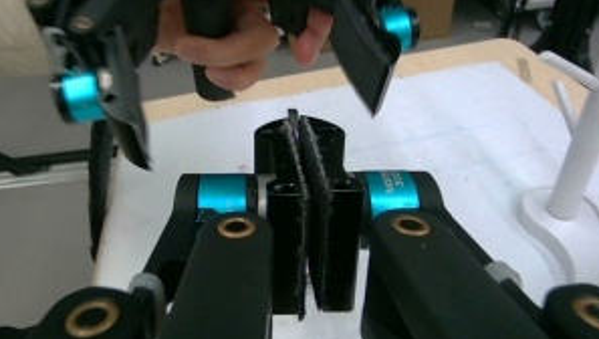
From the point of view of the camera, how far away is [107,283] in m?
0.38

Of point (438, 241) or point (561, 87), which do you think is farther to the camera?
point (561, 87)

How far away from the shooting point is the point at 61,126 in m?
2.04

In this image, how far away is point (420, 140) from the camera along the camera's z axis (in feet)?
1.64

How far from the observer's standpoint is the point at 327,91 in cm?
58.8

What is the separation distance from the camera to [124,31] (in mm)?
146

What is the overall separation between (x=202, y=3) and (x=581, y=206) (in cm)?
35.8

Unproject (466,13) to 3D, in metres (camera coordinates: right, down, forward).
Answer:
(0.815, -0.770, 2.202)

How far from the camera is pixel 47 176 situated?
177.5 centimetres

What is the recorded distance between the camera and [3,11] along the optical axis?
25.3 cm

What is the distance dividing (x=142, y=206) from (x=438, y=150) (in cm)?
31.9

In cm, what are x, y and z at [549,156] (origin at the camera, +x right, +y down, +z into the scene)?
(24.7, -1.4, 46.4)

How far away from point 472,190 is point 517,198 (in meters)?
0.04

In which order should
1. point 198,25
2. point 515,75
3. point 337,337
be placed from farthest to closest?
point 515,75 > point 337,337 > point 198,25

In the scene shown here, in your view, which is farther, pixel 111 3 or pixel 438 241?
pixel 111 3

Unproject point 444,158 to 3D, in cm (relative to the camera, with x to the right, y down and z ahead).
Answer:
(14.9, -1.2, 47.3)

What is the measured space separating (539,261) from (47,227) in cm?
163.8

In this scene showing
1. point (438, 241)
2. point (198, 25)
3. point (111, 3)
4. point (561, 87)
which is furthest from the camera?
point (561, 87)

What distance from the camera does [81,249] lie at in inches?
57.53

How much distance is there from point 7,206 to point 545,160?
1.86 meters

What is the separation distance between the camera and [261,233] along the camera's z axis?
7.0 centimetres

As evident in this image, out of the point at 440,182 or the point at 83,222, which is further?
the point at 83,222

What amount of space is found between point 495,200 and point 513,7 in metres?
1.04
